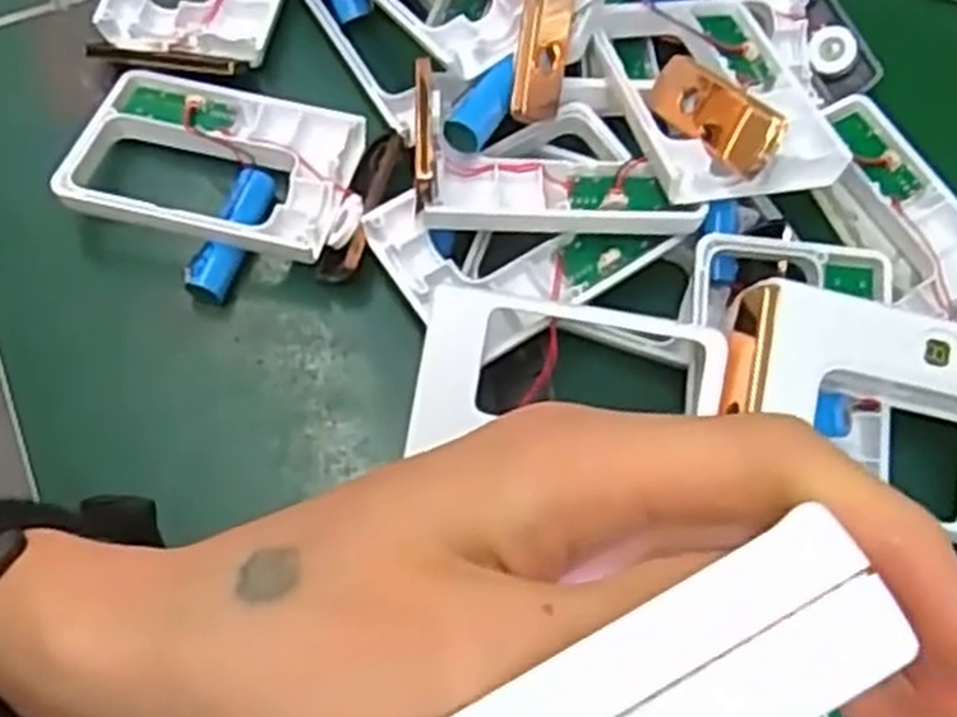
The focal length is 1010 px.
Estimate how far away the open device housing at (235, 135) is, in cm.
36.4
